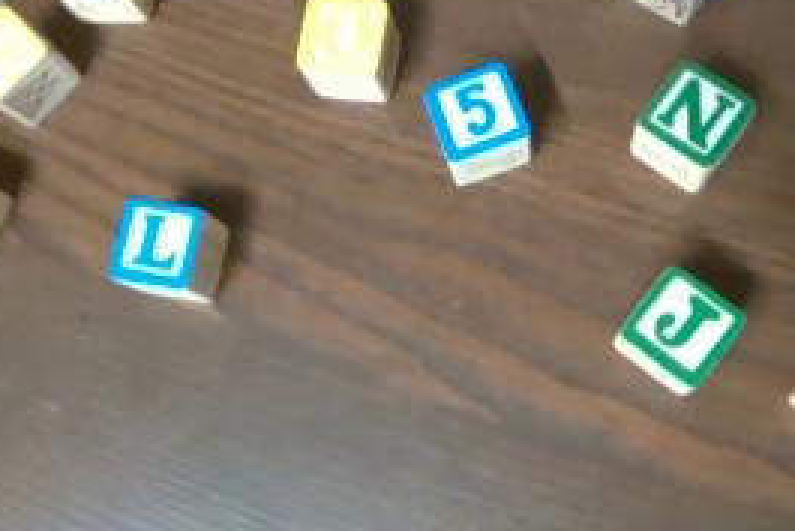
(1) Does the width of the green-edged cube at (694, 121) exceed 0.71 in?
Solution: Yes
